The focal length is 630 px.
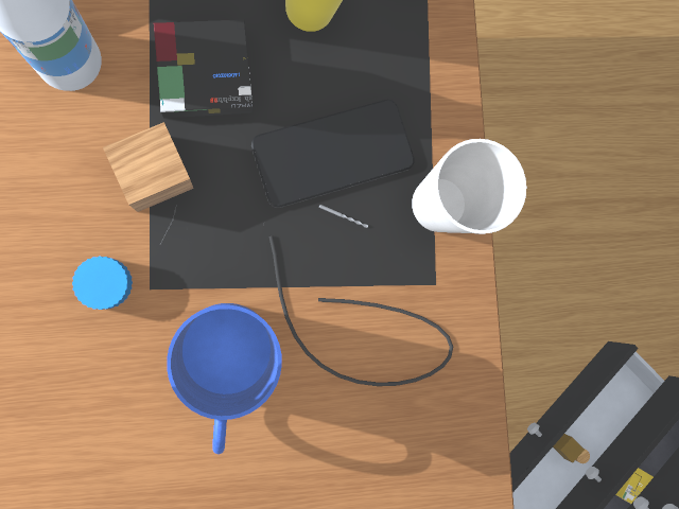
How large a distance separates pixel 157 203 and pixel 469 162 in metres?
0.292

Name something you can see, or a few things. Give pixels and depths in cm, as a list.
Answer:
- cap [102,282]: 54.6 cm
- box [203,68]: 57.8 cm
- block [148,168]: 53.8 cm

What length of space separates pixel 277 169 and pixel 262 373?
0.195 metres

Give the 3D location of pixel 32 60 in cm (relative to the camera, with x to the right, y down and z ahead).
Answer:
(-25.4, -16.0, 50.8)

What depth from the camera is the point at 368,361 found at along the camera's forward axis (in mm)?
610

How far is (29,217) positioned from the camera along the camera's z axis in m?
0.566

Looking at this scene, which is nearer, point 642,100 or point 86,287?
point 86,287

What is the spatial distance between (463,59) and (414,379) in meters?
0.326

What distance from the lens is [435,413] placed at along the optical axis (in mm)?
617

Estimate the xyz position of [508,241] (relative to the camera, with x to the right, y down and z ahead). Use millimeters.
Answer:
(441, -35, 1651)

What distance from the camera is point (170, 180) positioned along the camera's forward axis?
54.0 cm

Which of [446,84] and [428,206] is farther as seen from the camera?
[446,84]

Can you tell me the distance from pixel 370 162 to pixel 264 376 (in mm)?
229

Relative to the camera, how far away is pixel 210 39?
1.906ft

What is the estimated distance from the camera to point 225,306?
48.3 cm

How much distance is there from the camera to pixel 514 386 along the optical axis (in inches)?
64.12

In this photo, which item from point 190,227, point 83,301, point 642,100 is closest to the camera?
point 83,301

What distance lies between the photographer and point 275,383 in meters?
0.486
